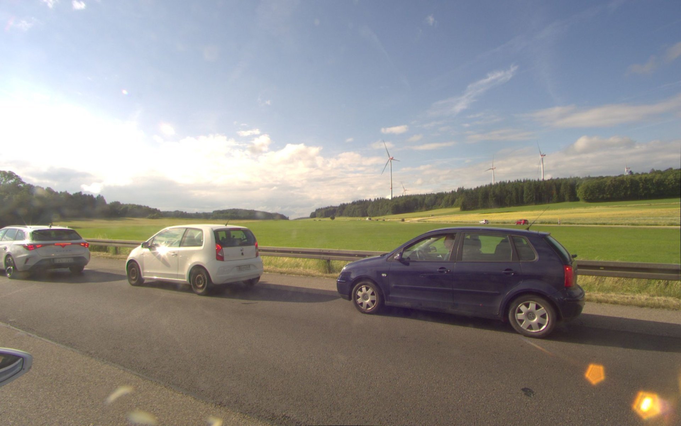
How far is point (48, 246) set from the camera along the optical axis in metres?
9.69

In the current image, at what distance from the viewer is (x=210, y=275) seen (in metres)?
7.17

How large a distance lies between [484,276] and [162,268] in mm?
6846

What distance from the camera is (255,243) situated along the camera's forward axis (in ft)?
27.3

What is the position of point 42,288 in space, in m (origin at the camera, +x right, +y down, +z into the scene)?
(-6.92, 1.53, 8.06)

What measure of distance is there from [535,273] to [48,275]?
1225 cm

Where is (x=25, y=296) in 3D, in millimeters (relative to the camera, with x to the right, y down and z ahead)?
(-6415, 1507, 7077)

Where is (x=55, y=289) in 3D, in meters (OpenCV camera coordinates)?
(-6.54, 1.54, 7.98)

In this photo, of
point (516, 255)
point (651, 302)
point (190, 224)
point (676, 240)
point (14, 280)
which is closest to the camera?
point (516, 255)

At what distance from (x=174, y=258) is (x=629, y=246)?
43362mm

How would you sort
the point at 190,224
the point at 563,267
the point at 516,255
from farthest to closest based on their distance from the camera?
the point at 190,224, the point at 516,255, the point at 563,267

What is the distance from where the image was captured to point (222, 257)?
7.39 m

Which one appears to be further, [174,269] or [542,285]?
[174,269]

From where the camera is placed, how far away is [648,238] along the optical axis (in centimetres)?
4474

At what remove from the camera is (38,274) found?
1028 cm

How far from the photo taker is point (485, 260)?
573 centimetres

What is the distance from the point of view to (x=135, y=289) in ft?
26.0

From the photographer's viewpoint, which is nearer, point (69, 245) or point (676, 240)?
point (69, 245)

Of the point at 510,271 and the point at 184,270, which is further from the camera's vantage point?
the point at 184,270

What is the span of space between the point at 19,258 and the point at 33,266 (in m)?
0.43

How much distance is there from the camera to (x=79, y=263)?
1032 cm

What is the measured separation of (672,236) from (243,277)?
61.8 meters

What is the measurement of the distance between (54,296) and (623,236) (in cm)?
6274
